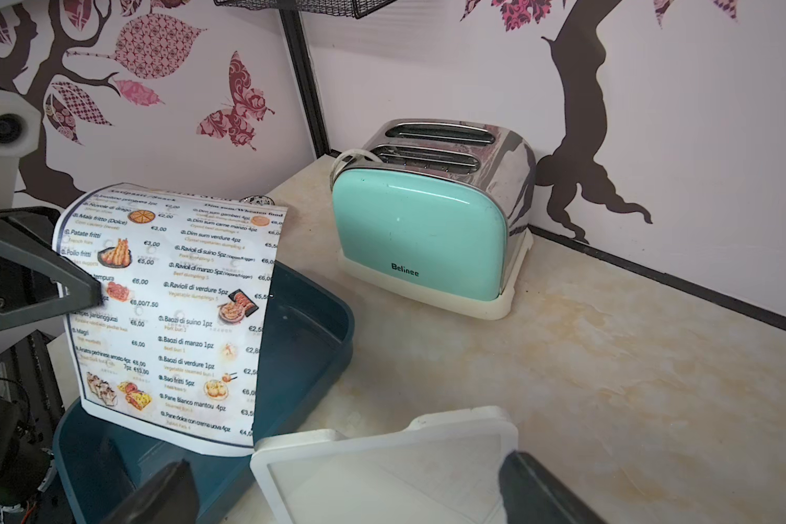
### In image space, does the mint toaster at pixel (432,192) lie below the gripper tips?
No.

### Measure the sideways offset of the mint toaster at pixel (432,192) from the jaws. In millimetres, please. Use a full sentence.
The TCP must translate sideways to align with the mint toaster at pixel (432,192), by 95 millimetres to the right.

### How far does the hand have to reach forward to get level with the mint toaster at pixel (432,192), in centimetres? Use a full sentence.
The fingertips would draw even with the mint toaster at pixel (432,192) after a forward move of 34.9 centimetres.

